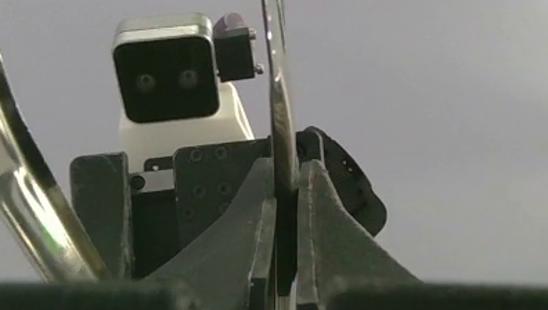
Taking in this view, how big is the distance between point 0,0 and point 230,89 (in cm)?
55.0

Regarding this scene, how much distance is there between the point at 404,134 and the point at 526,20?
0.798ft

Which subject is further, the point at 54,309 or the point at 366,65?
the point at 366,65

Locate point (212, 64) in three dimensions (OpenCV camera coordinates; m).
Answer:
(-0.026, -0.039, 0.255)

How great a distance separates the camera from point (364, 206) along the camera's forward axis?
34.1 cm

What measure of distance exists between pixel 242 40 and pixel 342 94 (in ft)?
1.628

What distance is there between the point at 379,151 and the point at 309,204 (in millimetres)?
641

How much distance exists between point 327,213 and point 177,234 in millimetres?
141

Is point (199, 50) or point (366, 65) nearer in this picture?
point (199, 50)

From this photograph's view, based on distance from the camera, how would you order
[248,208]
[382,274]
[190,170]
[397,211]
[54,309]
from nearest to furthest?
[54,309]
[382,274]
[248,208]
[190,170]
[397,211]

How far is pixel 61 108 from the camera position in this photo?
0.696 m

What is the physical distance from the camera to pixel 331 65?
0.743 metres

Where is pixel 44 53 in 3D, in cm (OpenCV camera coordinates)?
(-26.8, -12.0, 70.1)

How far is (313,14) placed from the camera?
2.453 ft

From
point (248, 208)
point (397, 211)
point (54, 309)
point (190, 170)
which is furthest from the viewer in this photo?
point (397, 211)

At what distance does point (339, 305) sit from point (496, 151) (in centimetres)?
77.8

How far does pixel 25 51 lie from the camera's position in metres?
0.698

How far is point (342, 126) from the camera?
2.417 feet

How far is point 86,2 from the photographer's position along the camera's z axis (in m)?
0.714

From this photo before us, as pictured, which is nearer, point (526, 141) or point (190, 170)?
point (190, 170)

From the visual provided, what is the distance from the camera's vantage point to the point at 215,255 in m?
0.089

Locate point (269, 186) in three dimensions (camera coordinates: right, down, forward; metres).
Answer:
(-0.001, 0.006, 0.123)

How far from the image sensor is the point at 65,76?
701mm
